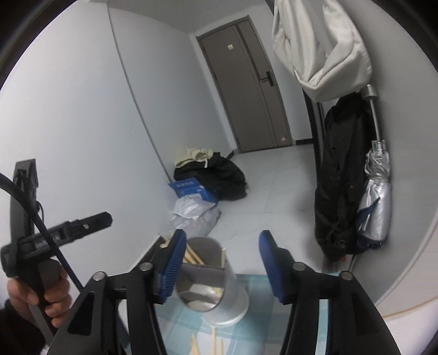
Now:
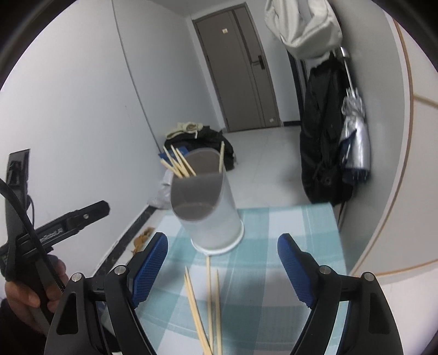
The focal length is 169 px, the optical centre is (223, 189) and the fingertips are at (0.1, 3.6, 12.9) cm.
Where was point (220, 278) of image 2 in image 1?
[224, 348]
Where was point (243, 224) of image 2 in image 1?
[249, 297]
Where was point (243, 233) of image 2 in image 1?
[248, 307]
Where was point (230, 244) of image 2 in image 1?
[235, 317]
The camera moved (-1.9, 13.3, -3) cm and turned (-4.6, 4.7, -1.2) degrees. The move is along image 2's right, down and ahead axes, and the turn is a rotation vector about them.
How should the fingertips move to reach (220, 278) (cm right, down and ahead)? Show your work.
Match in image 1: (224, 348)
Lens distortion: too large to triangulate
Depth ≈ 27.2 cm
Right of the camera ≈ -0.7 cm
Down from the camera ≈ 16.1 cm
From the fingertips = (right, down, depth) - fingertips = (-0.7, 16.1, 27.2) - (0.1, 3.6, 12.9) = (-0.8, 12.5, 14.3) cm
Between the fingers? no
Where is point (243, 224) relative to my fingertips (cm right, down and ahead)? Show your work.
Match in image 1: (249, 297)
Lens distortion: too large to triangulate
Depth ≈ 35.4 cm
Right of the camera ≈ 4.2 cm
Down from the camera ≈ 7.6 cm
From the fingertips = (right, down, depth) - fingertips = (4.2, 7.6, 35.4) - (0.1, 3.6, 12.9) = (4.1, 4.0, 22.5) cm
Between the fingers? no
